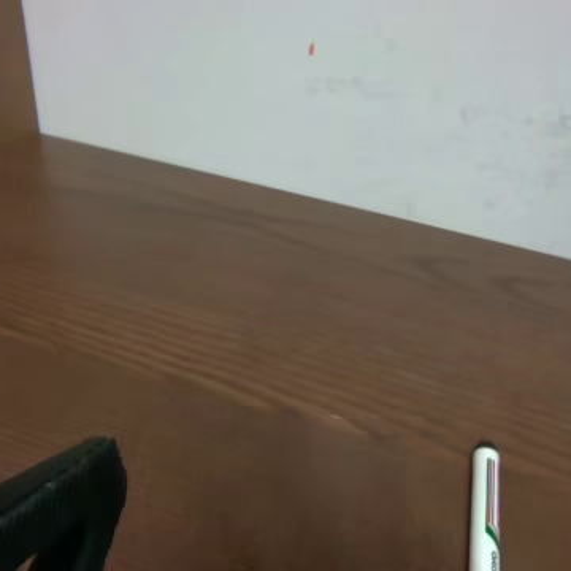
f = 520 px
For the fingers to point right at the marker, the wrist-cam view says move down.
With respect to the gripper tips, the lateral displacement of the marker is 0.066 m to the right.
Only counting the approach direction, the marker is forward of the fingertip plane by 0.114 m.
